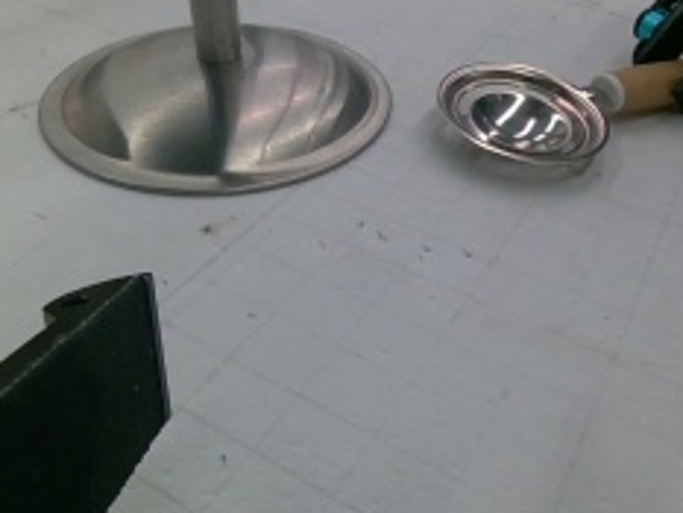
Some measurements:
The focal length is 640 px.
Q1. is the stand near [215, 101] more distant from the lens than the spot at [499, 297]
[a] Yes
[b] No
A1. a

